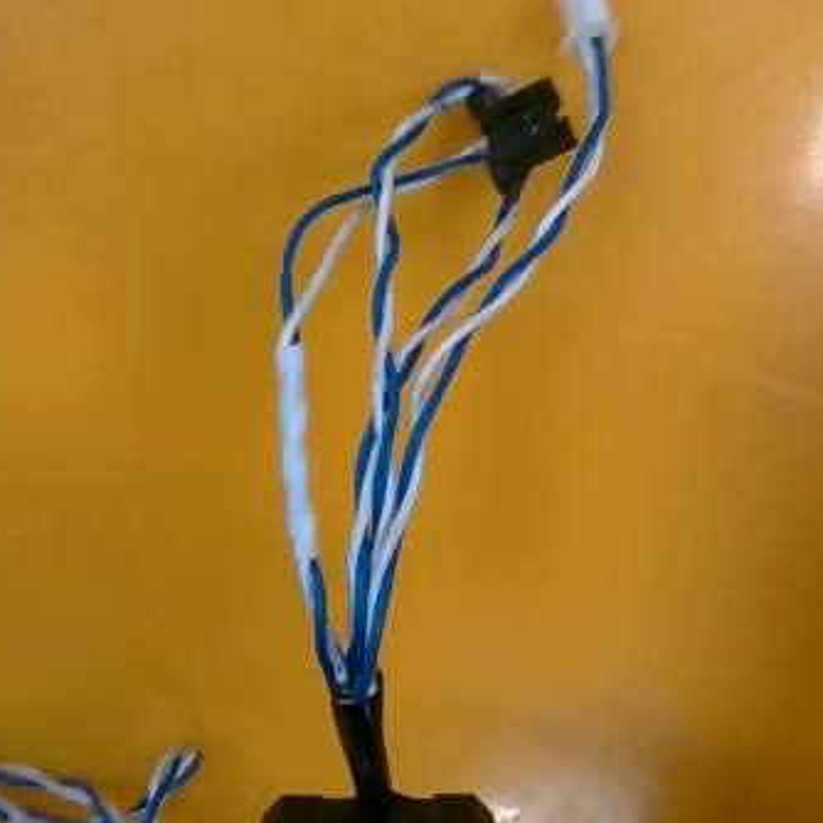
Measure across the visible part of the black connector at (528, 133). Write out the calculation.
Real size: about 1.0 cm
Edge pixels: (485, 148), (567, 120)
Size in pixels = sqrt((567 - 485)^2 + (148 - 120)^2) = 87 px
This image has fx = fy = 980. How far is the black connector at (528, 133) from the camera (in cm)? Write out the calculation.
Distance from the camera = focal length * real size / size in pixels = 980 * 1.0 / 87 = 11.3 cm
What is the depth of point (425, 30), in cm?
11.5
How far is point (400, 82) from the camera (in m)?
0.117
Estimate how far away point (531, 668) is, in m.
0.137
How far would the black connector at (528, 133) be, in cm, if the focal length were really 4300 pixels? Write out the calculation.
Distance from the camera = focal length * real size / size in pixels = 4300 * 1.0 / 87 = 49.4 cm
